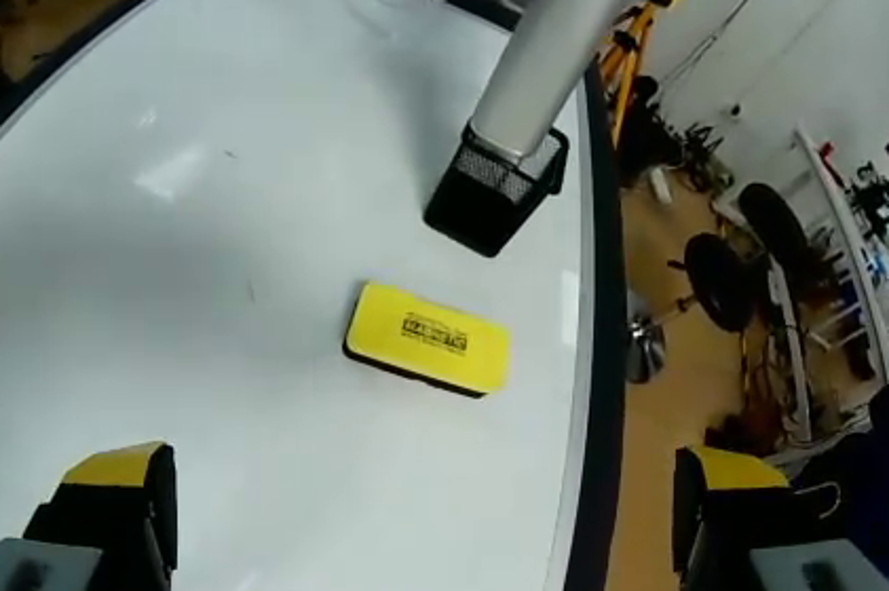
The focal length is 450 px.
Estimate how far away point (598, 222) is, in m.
0.456
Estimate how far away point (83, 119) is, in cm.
30.1
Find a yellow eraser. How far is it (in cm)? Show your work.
Location: (402, 334)
Edges: (352, 316), (507, 367)
Apparent size = √((507 - 352)² + (367 - 316)²) = 163 px
Actual size ≈ 11.1 cm
Distance = focal length · actual size / apparent size = 450 · 11.1 / 163 = 30.6 cm
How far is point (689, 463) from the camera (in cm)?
7.6
